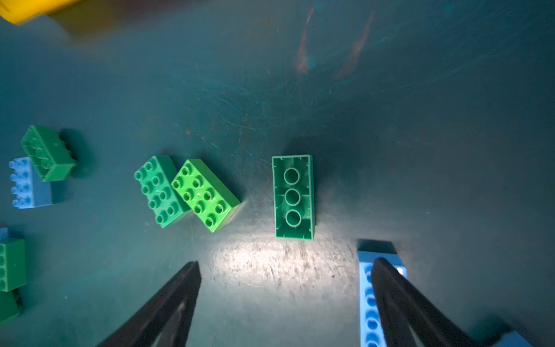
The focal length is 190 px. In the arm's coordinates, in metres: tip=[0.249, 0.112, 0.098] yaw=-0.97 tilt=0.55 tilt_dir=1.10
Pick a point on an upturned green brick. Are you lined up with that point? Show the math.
Upturned green brick: at (292, 197)
Where the gripper would land: (298, 229)
Gap right in the picture ≈ -0.004 m
Gap up in the picture ≈ 0.024 m
Picture right, in the arm's axes = (cos(yaw), sin(yaw)) = (cos(-0.97), sin(-0.97)) = (0.565, -0.825)
Picture up, in the arm's axes = (-sin(yaw), cos(yaw)) = (0.825, 0.565)
Move = gap right × picture right + gap up × picture up = -0.004 × (0.565, -0.825) + 0.024 × (0.825, 0.565) = (0.018, 0.017) m
Target = tip + move = (0.249, 0.112) + (0.018, 0.017) = (0.267, 0.129) m
Distance to move = √(0.018² + 0.017²) = 0.025 m
Lined up (within 0.02 m)? 0.025 ≥ 0.02, so no
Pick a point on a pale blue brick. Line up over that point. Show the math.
Pale blue brick: at (365, 297)
Where the gripper would land: (298, 229)
Gap right in the picture ≈ 0.051 m
Gap up in the picture ≈ -0.044 m
Picture right, in the arm's axes = (cos(yaw), sin(yaw)) = (cos(-0.97), sin(-0.97)) = (0.565, -0.825)
Picture up, in the arm's axes = (-sin(yaw), cos(yaw)) = (0.825, 0.565)
Move = gap right × picture right + gap up × picture up = 0.051 × (0.565, -0.825) + (-0.044) × (0.825, 0.565) = (-0.007, -0.067) m
Target = tip + move = (0.249, 0.112) + (-0.007, -0.067) = (0.242, 0.045) m
Distance to move = √((-0.007)² + (-0.067)²) = 0.067 m
Lined up before moving (within 0.02 m)? 0.067 ≥ 0.02, so no
